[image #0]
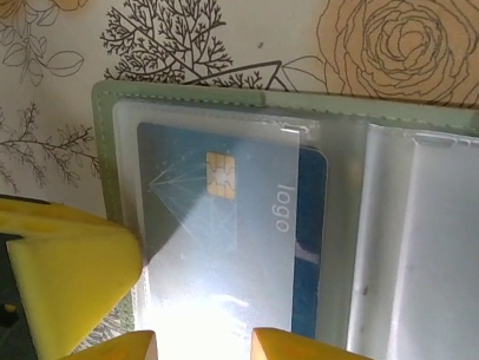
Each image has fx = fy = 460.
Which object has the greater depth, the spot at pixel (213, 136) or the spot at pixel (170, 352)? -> spot at pixel (170, 352)
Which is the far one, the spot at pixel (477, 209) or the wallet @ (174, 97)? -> wallet @ (174, 97)
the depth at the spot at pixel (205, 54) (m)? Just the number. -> 0.118
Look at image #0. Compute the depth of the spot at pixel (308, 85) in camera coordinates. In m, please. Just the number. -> 0.105
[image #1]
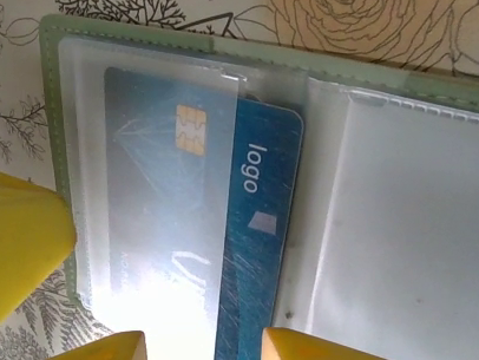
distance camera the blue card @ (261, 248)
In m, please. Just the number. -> 0.116
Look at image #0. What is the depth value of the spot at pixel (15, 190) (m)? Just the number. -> 0.196
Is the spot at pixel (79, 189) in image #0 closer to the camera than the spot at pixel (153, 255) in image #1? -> No
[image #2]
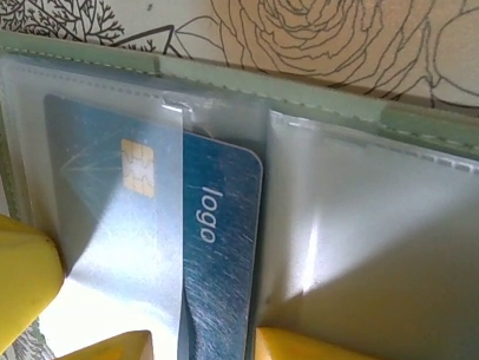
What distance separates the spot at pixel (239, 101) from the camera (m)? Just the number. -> 0.078
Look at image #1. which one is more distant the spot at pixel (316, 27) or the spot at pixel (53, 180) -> spot at pixel (53, 180)
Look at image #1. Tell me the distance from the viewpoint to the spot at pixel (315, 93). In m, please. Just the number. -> 0.098
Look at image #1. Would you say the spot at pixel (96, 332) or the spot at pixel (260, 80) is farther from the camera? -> spot at pixel (96, 332)
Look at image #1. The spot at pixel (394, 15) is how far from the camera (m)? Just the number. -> 0.086
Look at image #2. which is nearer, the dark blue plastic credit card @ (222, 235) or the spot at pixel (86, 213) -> dark blue plastic credit card @ (222, 235)
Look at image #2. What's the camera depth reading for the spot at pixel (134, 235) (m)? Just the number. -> 0.103
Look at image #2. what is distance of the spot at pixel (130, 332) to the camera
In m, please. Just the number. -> 0.086
